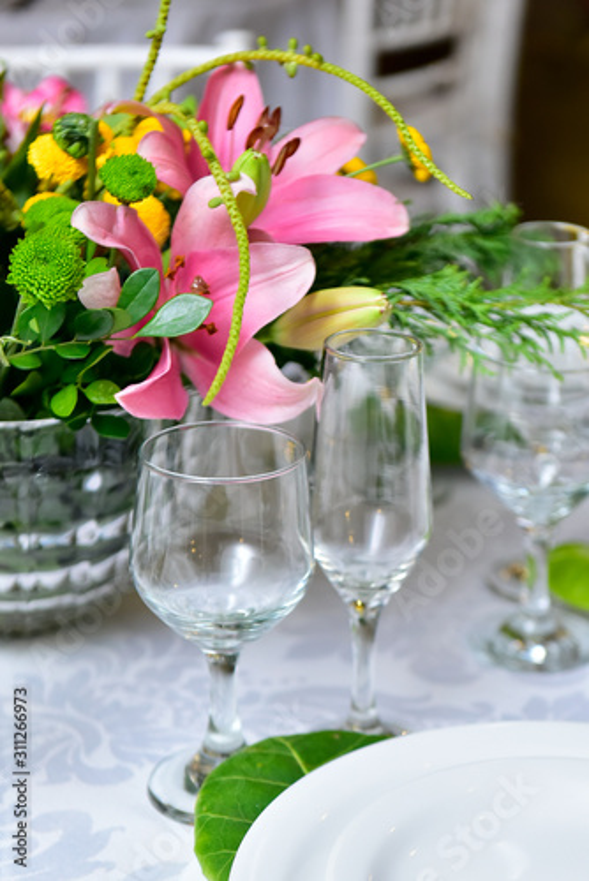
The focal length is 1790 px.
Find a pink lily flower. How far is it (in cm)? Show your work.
Pixel: (291, 164)
Opposite edges: (136, 108), (408, 228)
Apparent size = sqrt((408 - 136)**2 + (228 - 108)**2) = 297 px
True size ~ 14.7 cm
Depth = focal length * true size / apparent size = 1790 * 14.7 / 297 = 88.6 cm
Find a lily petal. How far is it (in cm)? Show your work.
Pixel: (334, 212)
Opposite edges: (261, 212), (408, 214)
Apparent size = sqrt((408 - 261)**2 + (214 - 212)**2) = 147 px
True size ~ 7.2 cm
Depth = focal length * true size / apparent size = 1790 * 7.2 / 147 = 87.7 cm
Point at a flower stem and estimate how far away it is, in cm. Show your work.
Pixel: (321, 67)
Opposite edges: (201, 64), (469, 194)
Apparent size = sqrt((469 - 201)**2 + (194 - 64)**2) = 298 px
True size ~ 14.0 cm
Depth = focal length * true size / apparent size = 1790 * 14.0 / 298 = 84.1 cm
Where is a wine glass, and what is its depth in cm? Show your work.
Pixel: (369, 485)
Opposite edges: (365, 732), (376, 330)
Apparent size = sqrt((376 - 365)**2 + (732 - 330)**2) = 402 px
True size ~ 19.0 cm
Depth = focal length * true size / apparent size = 1790 * 19.0 / 402 = 84.6 cm
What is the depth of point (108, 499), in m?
0.900
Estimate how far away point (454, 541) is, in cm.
108.6
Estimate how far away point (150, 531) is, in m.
0.793
